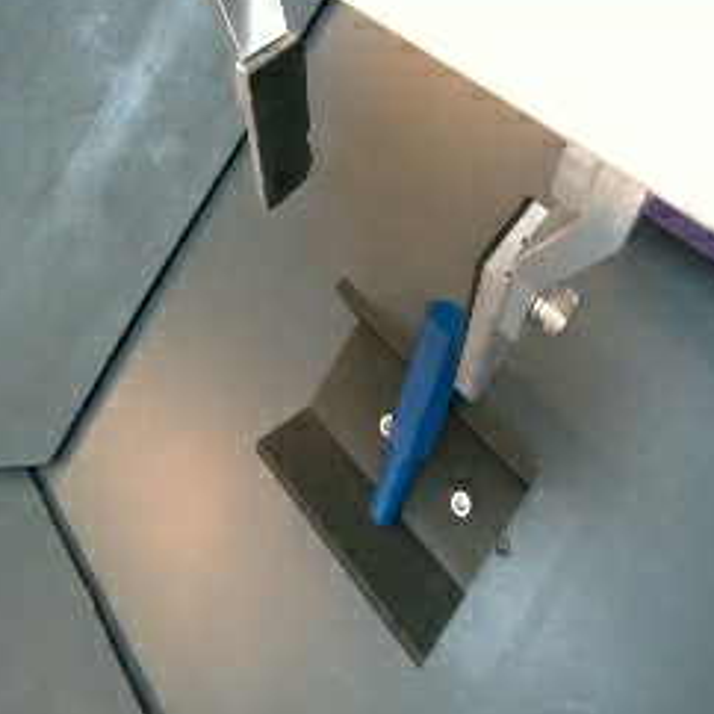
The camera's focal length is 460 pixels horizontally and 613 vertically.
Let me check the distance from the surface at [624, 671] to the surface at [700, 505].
6.8 centimeters
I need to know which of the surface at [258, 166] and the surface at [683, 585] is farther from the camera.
the surface at [683, 585]
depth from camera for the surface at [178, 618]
29.2 centimeters
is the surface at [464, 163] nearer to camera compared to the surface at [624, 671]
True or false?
false
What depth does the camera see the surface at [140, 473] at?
32.1 centimeters
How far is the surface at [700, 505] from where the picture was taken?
21.8 centimeters
